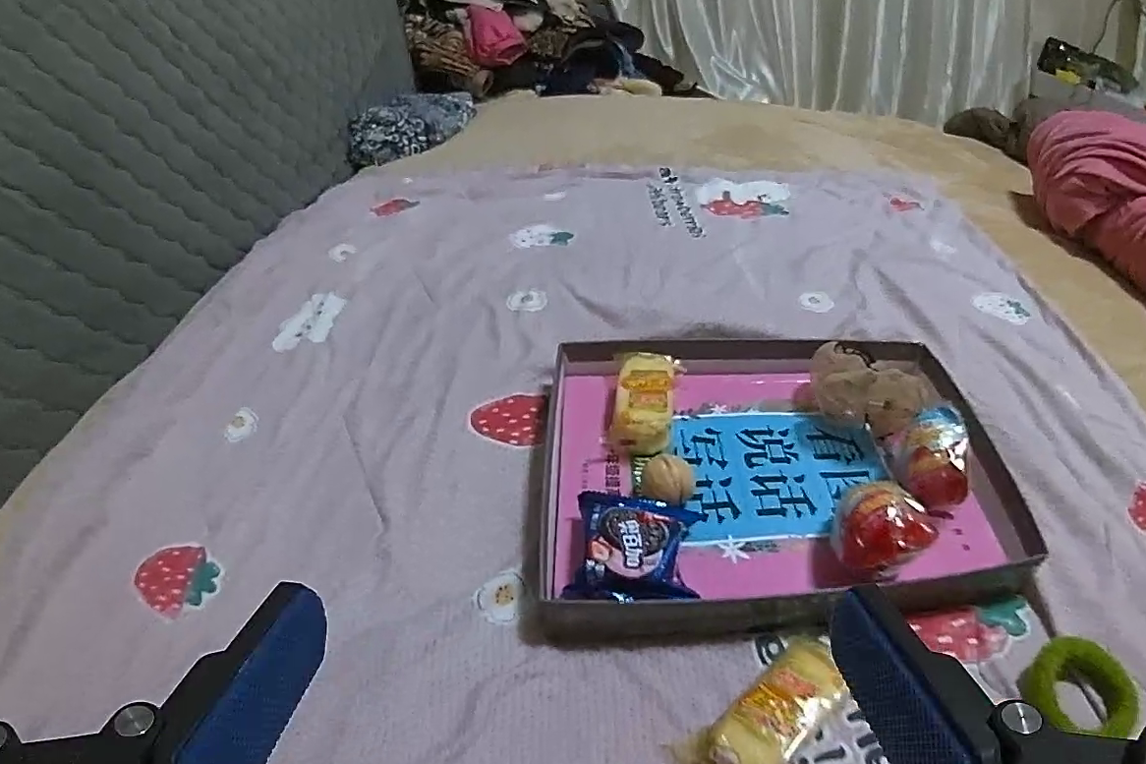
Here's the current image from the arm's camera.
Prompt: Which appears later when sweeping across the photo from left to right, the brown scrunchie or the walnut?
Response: The brown scrunchie.

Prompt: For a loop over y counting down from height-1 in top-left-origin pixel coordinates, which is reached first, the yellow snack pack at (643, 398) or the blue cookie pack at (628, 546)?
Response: The blue cookie pack.

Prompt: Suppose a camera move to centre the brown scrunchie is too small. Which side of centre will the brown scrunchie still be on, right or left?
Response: Right.

